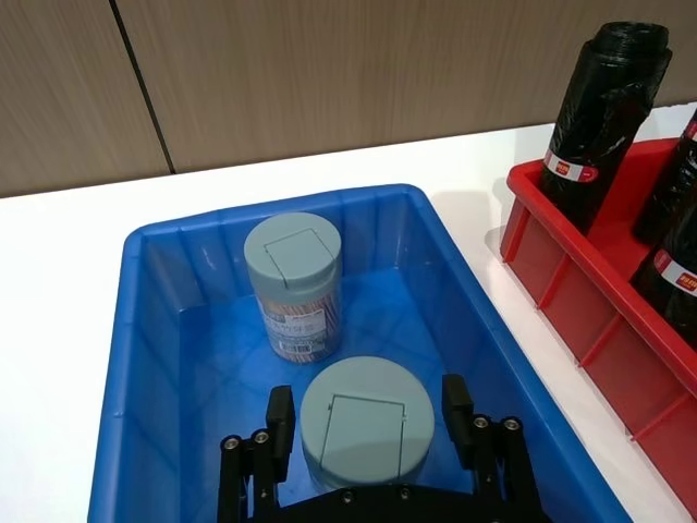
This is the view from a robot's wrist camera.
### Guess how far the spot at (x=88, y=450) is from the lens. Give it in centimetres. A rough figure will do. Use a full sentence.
The spot at (x=88, y=450) sits 23 centimetres from the camera.

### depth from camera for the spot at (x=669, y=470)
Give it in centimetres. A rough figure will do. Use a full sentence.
The spot at (x=669, y=470) appears at a camera distance of 21 centimetres.

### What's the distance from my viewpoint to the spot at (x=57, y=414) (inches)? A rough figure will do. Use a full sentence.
The spot at (x=57, y=414) appears at a camera distance of 10 inches.

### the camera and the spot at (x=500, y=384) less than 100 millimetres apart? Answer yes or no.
no

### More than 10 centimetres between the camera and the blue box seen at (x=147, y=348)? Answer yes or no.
yes

